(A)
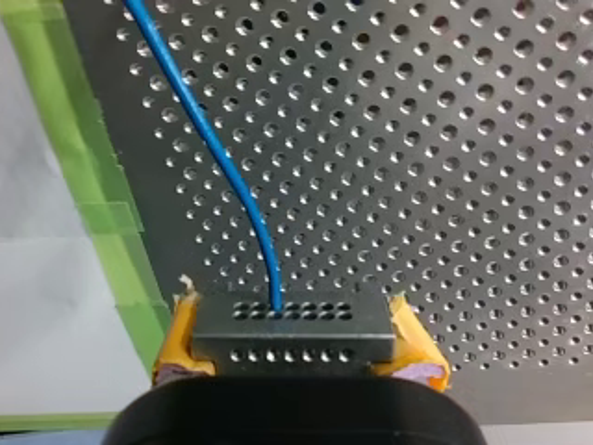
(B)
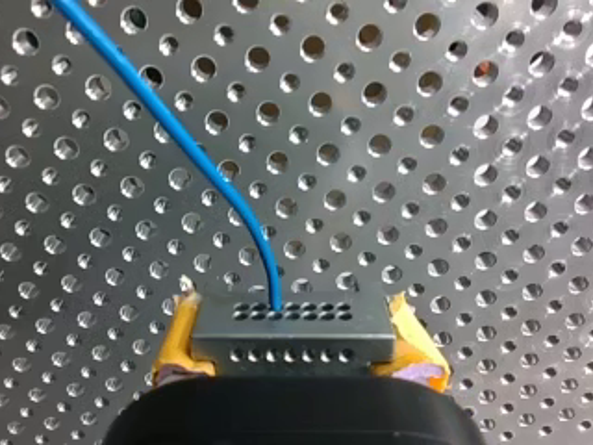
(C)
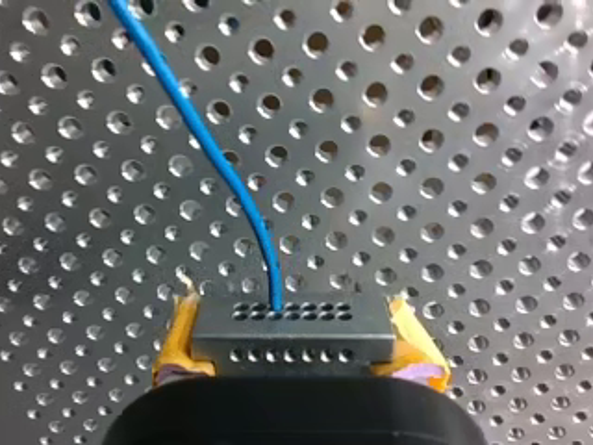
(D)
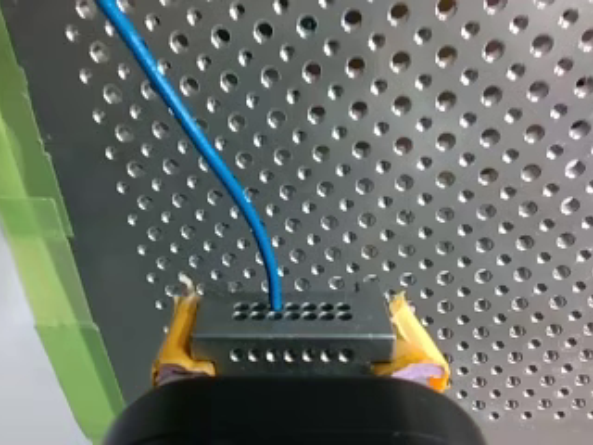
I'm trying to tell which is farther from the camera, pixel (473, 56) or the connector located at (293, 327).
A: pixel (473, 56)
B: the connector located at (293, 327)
A
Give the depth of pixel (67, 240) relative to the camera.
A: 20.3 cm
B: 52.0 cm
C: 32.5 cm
C
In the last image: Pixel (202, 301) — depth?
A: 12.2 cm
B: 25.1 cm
A
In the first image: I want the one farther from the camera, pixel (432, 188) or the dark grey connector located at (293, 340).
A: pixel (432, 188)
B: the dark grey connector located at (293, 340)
A
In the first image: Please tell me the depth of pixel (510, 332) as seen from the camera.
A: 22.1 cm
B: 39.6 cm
B
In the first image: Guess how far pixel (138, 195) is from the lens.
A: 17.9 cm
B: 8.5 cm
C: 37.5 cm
C
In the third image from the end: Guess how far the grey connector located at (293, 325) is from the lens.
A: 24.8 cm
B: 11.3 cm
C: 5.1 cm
B
